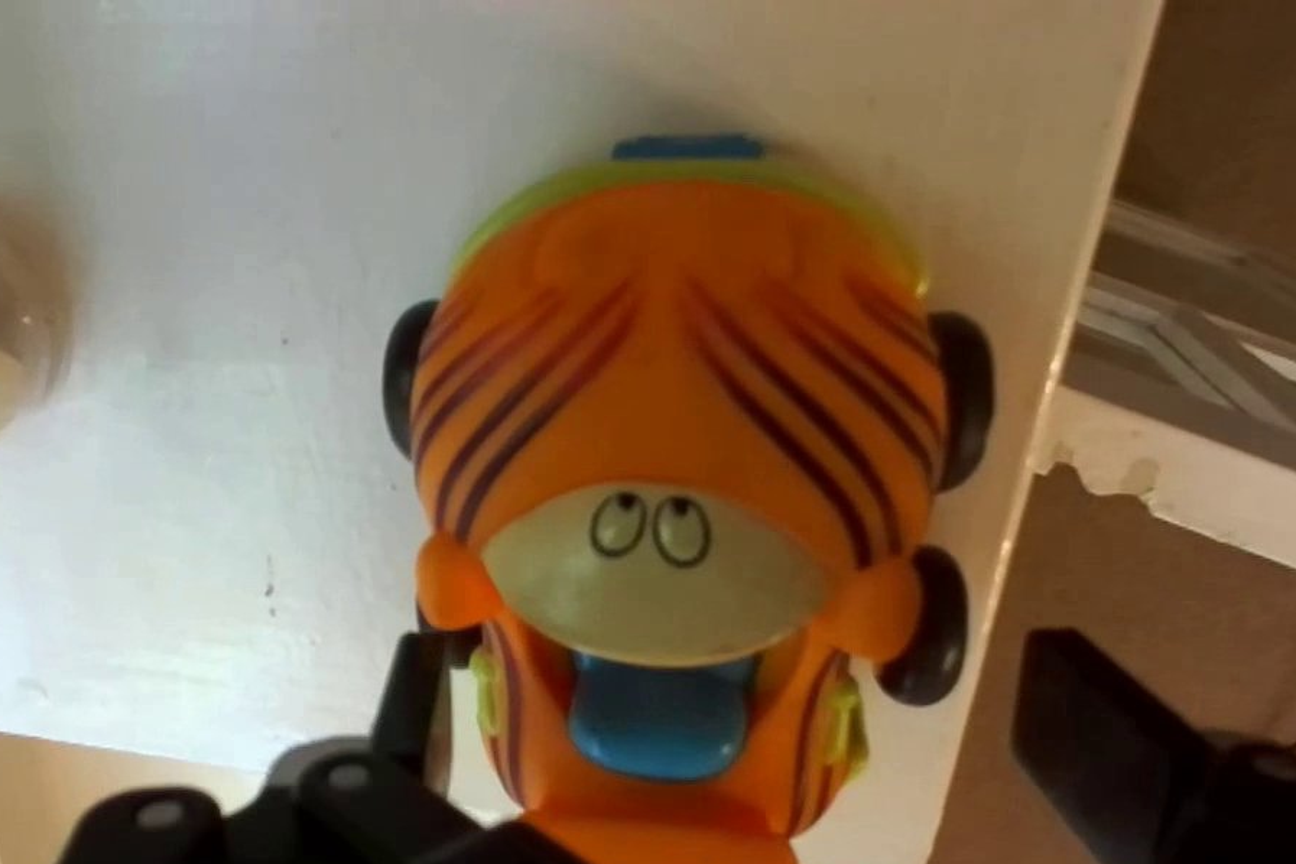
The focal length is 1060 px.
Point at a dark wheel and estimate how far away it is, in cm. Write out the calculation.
Location: (961, 341)
Opposite edges: (959, 314), (968, 477)
Apparent size = √((968 - 959)² + (477 - 314)²) = 163 px
Real size ≈ 2.5 cm
Distance = focal length × real size / apparent size = 1060 × 2.5 / 163 = 16.3 cm
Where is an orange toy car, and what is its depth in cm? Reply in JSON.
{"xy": [685, 402], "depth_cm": 13.6}
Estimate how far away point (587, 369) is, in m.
0.139
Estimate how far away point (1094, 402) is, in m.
0.288
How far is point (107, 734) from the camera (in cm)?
26.2
